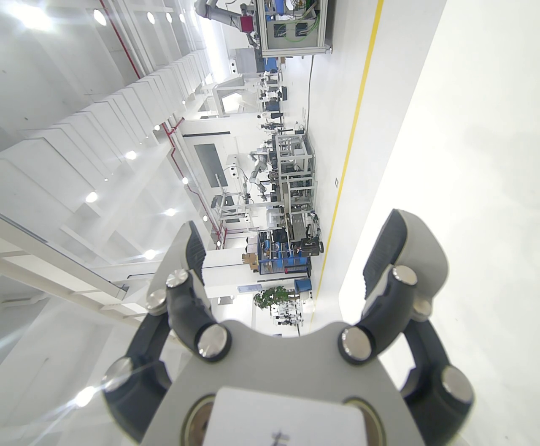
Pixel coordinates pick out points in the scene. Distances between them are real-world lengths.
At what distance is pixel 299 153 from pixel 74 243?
16.171 ft

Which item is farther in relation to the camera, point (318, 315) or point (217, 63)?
point (217, 63)

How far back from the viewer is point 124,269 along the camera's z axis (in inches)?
190.49

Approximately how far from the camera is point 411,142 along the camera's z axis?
13.26 inches

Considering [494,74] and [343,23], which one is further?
[343,23]

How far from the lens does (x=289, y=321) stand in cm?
674.6

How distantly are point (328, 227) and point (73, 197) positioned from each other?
15.655 feet

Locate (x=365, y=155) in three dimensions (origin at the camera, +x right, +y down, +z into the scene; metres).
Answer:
(0.797, -0.534, 1.872)

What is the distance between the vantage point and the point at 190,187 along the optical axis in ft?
23.155

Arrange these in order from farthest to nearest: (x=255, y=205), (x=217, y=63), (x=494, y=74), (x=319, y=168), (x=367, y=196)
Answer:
(x=217, y=63)
(x=255, y=205)
(x=319, y=168)
(x=367, y=196)
(x=494, y=74)

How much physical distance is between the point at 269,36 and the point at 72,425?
727.4 cm

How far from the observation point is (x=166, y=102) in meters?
4.764

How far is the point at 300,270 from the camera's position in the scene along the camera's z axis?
5.571 metres

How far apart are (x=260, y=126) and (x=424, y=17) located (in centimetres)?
573.5

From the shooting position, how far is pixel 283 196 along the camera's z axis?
4468 millimetres

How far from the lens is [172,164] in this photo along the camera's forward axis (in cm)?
615.1

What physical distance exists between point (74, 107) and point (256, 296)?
6.107 m

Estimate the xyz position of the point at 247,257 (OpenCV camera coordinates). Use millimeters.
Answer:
(-1143, 1460, 5587)

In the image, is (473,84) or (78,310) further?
(78,310)

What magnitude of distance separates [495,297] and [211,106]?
317.56 inches

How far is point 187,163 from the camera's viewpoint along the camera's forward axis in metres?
6.547

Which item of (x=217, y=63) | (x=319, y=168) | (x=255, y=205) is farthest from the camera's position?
(x=217, y=63)

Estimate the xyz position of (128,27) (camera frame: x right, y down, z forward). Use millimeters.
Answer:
(-3374, -3884, 4007)
